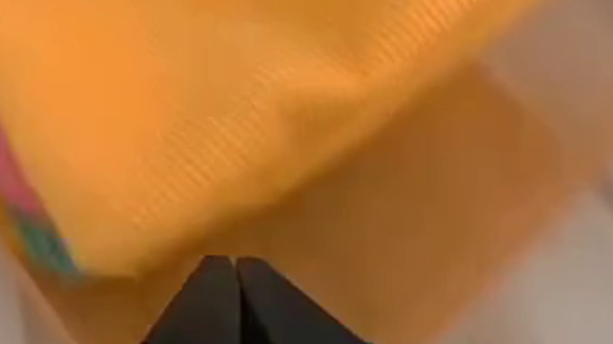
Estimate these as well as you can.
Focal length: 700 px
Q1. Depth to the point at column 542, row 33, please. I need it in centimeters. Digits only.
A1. 26.5

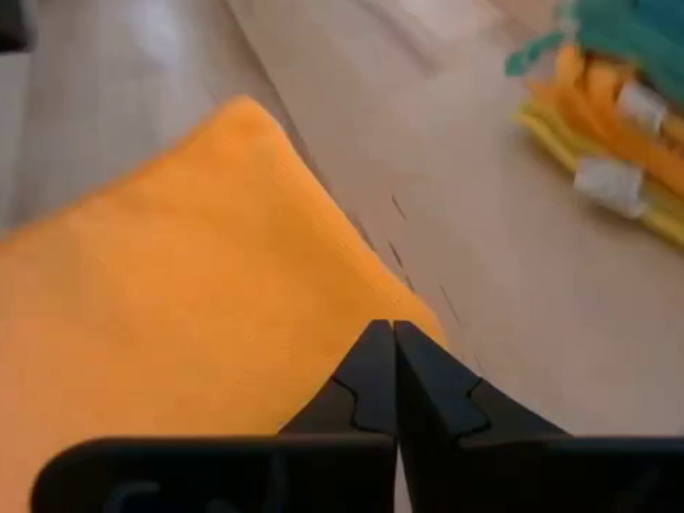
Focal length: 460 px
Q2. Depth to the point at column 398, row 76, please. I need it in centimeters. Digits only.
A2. 23.3

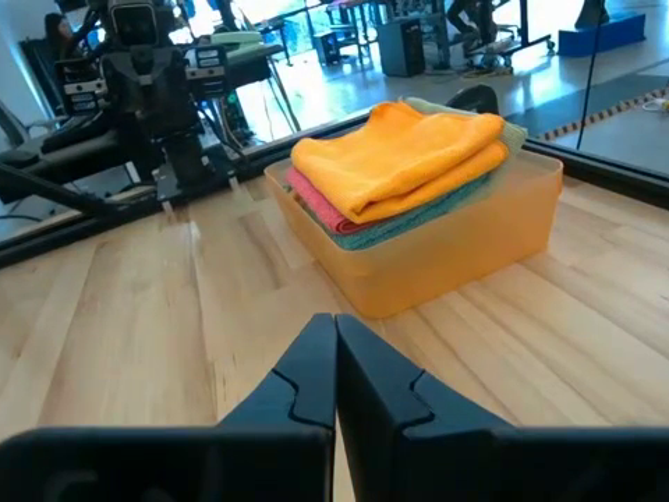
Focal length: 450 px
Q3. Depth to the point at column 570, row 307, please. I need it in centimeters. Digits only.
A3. 31.4

